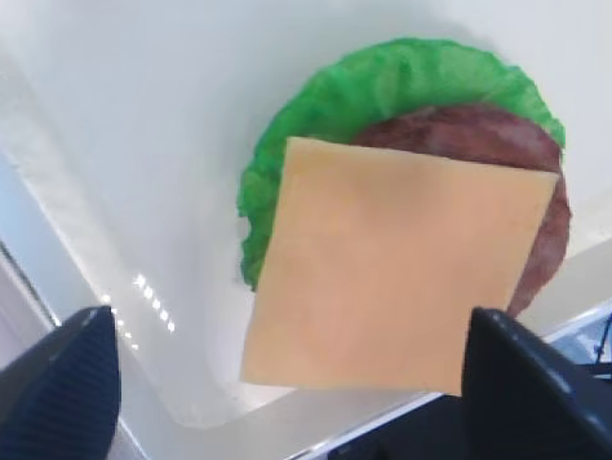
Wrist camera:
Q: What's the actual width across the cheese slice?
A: 77 millimetres
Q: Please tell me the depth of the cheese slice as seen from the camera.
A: 184 millimetres
